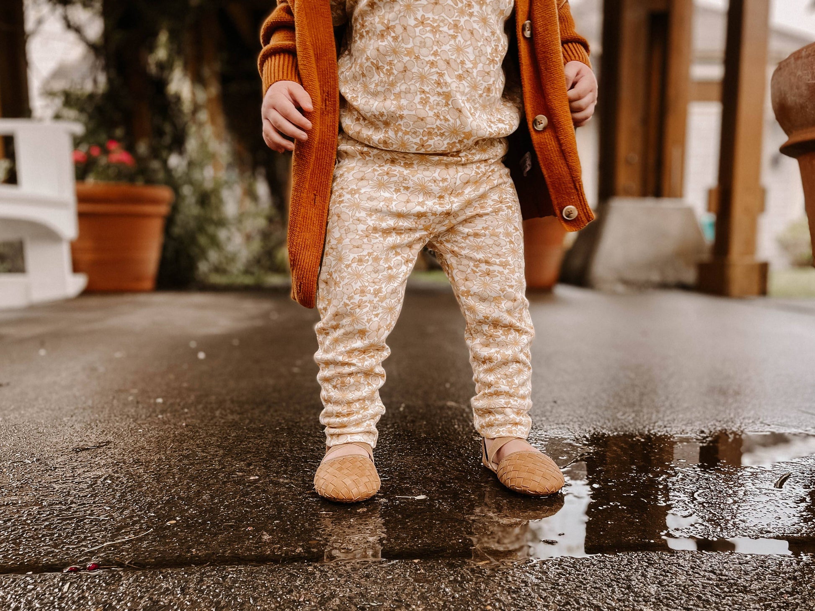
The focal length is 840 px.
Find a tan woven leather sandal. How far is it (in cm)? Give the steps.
Position in the image: (523, 469)
Edges: (481, 450), (561, 487)
Size in pixels = sqrt((561 - 481)**2 + (487 - 450)**2) = 88 px
Physical size ~ 10.1 cm
Depth = focal length * physical size / size in pixels = 840 * 10.1 / 88 = 96.4 cm
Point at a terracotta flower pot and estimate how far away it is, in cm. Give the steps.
Position in the image: (120, 234)
Edges: (111, 290), (128, 184)
Size in pixels = sqrt((128 - 111)**2 + (290 - 184)**2) = 107 px
Physical size ~ 36.7 cm
Depth = focal length * physical size / size in pixels = 840 * 36.7 / 107 = 288.1 cm
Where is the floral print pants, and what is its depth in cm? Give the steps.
Position in the image: (385, 260)
Edges: (373, 444), (424, 155)
Size in pixels = sqrt((424 - 373)**2 + (444 - 155)**2) = 293 px
Physical size ~ 35.0 cm
Depth = focal length * physical size / size in pixels = 840 * 35.0 / 293 = 100.3 cm
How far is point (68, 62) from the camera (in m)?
3.187
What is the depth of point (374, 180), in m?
0.988
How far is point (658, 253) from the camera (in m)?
3.481
